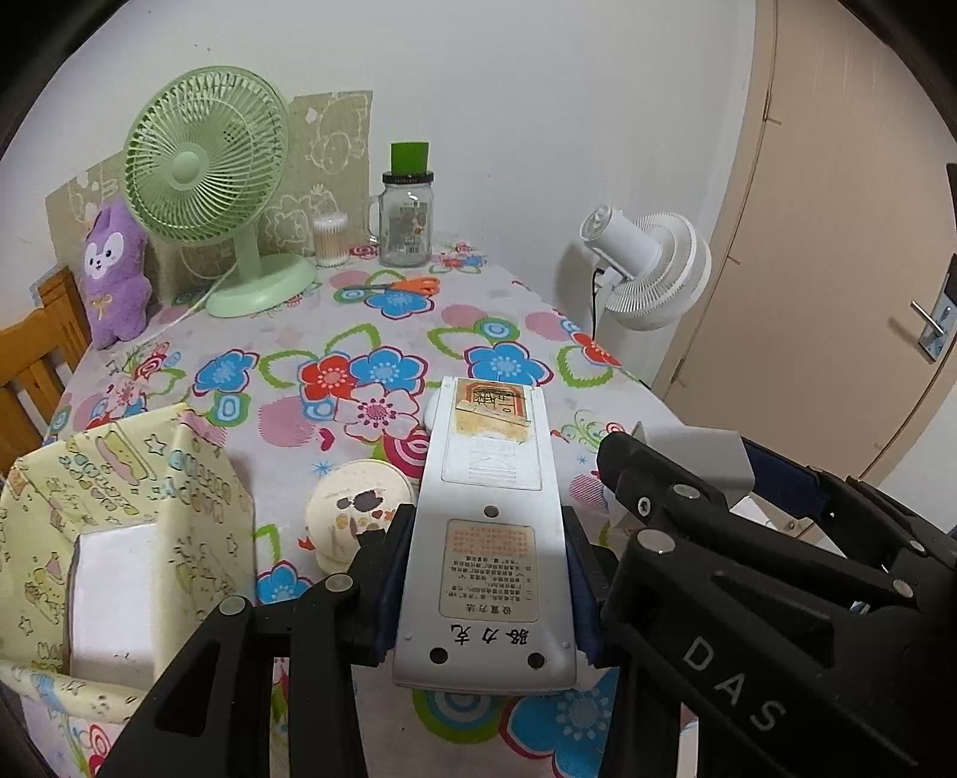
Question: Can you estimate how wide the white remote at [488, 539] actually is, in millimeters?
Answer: 42 mm

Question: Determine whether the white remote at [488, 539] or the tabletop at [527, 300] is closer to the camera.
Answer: The white remote

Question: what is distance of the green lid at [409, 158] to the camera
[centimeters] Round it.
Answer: 39 cm

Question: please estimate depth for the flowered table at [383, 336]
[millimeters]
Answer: 369 mm

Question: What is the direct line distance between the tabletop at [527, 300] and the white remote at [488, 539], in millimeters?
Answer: 409 mm

